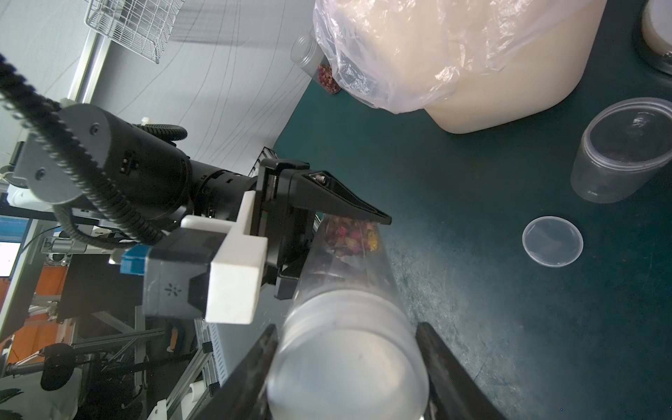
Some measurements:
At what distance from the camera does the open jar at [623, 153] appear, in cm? Around 19.6 centimeters.
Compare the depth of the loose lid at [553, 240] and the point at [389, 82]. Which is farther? The loose lid at [553, 240].
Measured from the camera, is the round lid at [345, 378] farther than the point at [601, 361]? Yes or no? No.
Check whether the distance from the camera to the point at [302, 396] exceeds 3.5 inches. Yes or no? No.
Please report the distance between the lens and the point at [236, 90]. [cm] Around 60.4 centimeters.
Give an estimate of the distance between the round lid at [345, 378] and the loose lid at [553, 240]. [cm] Around 32.7 centimeters.
